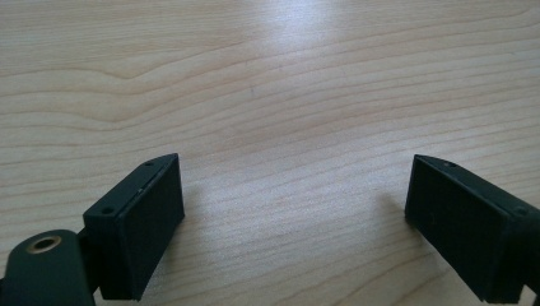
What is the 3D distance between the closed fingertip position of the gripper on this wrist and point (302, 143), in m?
0.013

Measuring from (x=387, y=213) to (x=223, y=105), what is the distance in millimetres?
82

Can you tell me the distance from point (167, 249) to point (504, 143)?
0.143 m

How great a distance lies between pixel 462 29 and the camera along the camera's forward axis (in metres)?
0.149

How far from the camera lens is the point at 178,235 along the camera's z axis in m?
0.099

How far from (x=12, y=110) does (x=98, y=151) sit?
0.049 m

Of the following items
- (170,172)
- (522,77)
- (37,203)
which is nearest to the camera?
(170,172)

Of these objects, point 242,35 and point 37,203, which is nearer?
point 37,203

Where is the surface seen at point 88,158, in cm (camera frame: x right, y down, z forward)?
(-7.4, 0.2, 11.3)

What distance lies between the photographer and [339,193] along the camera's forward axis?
106 mm

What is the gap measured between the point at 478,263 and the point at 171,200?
0.265 feet

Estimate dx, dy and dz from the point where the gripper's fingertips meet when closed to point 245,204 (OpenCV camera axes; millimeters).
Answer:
(-19, 12, -9)

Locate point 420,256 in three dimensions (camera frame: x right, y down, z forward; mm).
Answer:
(53, 36, 96)

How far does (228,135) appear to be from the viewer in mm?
118

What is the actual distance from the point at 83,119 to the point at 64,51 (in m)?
0.047

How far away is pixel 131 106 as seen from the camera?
0.125 m

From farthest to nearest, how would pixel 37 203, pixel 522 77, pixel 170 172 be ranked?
pixel 522 77
pixel 37 203
pixel 170 172

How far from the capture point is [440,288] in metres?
0.091

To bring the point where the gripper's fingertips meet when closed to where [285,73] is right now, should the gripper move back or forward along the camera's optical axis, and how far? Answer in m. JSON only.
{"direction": "forward", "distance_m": 0.020}

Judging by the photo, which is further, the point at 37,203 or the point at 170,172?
the point at 37,203

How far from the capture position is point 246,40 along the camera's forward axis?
0.144 m

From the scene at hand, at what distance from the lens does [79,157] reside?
0.370 ft

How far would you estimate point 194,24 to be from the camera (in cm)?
15.0

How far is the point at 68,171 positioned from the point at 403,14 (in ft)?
0.602

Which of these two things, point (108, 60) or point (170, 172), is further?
point (108, 60)

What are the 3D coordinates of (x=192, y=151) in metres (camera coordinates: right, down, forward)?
(-0.032, -0.001, 0.114)

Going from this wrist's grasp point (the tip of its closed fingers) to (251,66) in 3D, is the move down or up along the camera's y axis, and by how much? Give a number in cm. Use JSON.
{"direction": "up", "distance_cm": 5.0}
